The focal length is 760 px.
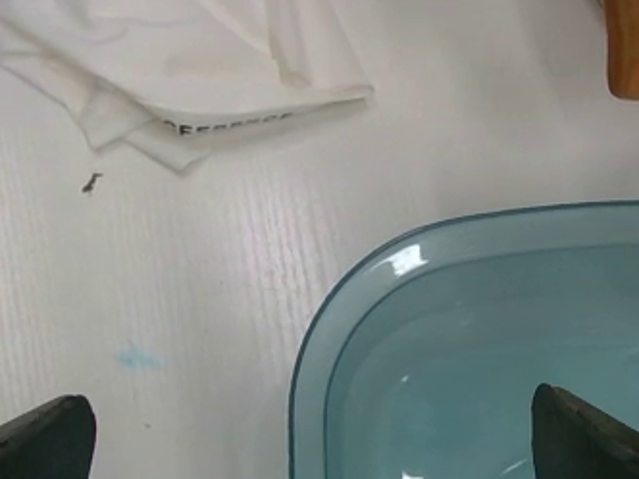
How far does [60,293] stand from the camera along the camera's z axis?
0.340 meters

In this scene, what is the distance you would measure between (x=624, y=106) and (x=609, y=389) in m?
0.156

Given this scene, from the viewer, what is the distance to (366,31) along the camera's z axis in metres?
0.406

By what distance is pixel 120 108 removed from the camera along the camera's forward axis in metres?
0.364

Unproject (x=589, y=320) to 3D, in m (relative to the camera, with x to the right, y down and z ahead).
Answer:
(0.126, 0.038, 0.350)

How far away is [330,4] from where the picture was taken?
407 millimetres

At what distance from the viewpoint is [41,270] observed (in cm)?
34.3

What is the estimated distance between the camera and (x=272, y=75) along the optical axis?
383mm

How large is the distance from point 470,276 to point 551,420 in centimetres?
17.3

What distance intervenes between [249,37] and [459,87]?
0.361 feet

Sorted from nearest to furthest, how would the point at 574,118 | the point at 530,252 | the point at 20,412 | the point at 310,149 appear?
the point at 530,252 < the point at 20,412 < the point at 310,149 < the point at 574,118

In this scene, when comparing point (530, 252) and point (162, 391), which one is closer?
point (530, 252)

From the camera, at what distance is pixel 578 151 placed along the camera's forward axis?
39.9 centimetres

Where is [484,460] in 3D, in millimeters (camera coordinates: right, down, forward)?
(75, 101, 338)

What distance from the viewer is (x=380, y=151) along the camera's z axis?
1.260 ft

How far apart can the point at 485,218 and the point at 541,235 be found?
0.077ft

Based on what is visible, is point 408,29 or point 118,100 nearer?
point 118,100

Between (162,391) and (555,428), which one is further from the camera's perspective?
(162,391)

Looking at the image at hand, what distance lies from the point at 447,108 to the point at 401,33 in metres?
0.048

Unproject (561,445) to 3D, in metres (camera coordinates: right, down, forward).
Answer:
(0.041, 0.035, 0.125)

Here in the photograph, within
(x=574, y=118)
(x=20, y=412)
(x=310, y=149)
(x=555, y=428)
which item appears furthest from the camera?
(x=574, y=118)

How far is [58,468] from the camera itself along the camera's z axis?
0.129 metres

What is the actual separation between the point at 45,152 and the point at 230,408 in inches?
5.80
